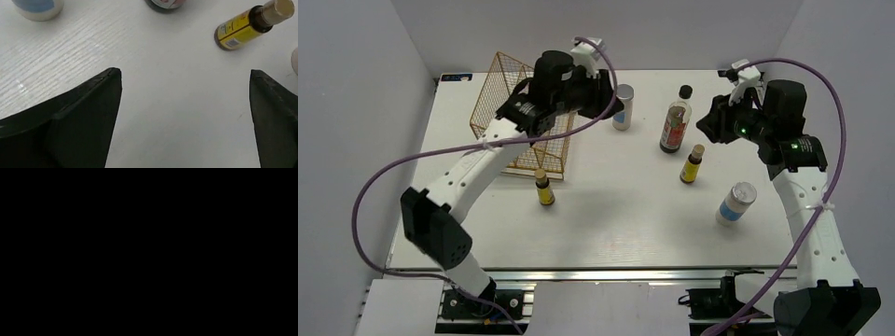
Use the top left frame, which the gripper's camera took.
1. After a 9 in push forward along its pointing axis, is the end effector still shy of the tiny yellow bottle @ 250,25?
no
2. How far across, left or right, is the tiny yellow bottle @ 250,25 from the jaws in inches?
right: 2.9
